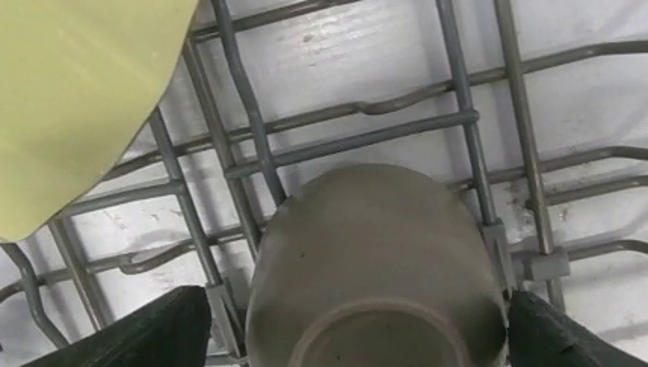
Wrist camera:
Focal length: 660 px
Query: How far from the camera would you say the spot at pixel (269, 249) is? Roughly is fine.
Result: Around 6 in.
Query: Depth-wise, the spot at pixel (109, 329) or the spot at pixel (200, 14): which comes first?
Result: The spot at pixel (109, 329).
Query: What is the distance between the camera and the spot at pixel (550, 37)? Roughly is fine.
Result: Around 7 in.
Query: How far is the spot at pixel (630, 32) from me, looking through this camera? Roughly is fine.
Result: Around 7 in.
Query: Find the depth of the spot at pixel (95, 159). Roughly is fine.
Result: Around 5 in.
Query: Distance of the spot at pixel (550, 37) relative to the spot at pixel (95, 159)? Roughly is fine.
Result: Around 5 in.
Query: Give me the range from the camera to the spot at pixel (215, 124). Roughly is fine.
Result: Around 7 in.
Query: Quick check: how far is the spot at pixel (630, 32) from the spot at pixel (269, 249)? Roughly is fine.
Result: Around 4 in.
